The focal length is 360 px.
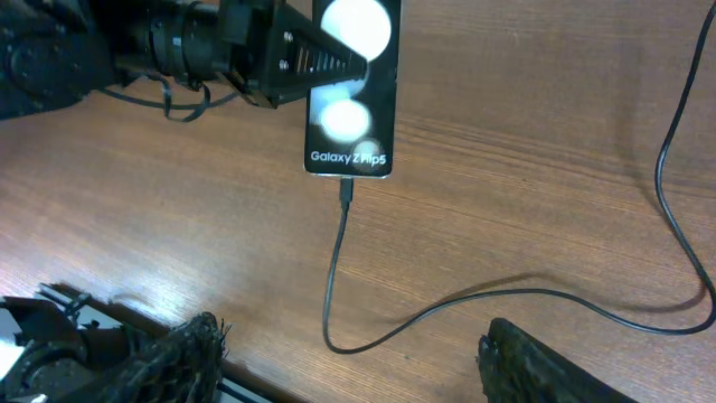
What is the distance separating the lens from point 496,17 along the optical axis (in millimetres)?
469

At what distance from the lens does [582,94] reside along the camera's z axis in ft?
1.332

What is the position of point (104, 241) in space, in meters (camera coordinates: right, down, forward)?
(-0.377, 0.061, 0.543)

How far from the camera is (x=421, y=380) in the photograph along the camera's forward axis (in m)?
0.364

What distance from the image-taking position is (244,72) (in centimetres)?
26.3

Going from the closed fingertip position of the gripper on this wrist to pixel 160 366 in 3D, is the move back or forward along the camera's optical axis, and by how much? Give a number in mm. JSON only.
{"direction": "back", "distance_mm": 27}

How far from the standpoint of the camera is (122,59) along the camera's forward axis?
0.837 feet

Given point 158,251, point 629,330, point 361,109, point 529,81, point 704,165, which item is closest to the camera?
point 361,109

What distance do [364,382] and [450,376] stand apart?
3.50 inches

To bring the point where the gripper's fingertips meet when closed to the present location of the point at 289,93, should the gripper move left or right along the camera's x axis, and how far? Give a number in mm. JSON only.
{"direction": "left", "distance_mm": 51}

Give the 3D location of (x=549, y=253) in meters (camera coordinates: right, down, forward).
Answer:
(0.197, 0.054, 0.366)

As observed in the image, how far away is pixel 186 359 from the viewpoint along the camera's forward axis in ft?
0.251

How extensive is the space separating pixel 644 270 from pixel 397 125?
0.974ft

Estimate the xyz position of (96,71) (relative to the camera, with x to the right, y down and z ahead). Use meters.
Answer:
(-0.173, -0.087, 0.241)

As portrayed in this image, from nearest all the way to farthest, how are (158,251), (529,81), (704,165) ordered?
1. (704,165)
2. (529,81)
3. (158,251)

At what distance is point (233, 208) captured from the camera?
1.618ft

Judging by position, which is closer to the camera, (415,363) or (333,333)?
(415,363)

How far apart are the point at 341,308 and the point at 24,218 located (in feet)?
1.930

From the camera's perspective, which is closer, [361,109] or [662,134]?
[361,109]

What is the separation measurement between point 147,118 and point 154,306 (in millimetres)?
311

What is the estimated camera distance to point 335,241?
436 mm

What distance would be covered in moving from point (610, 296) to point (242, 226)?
0.418m

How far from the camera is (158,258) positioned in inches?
19.86

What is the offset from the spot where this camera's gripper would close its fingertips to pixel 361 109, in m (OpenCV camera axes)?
(0.006, -0.109, 0.199)

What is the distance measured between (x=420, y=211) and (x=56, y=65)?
1.109ft

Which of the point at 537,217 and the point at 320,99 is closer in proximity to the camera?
the point at 320,99

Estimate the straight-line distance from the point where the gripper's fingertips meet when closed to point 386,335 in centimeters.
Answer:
31.3
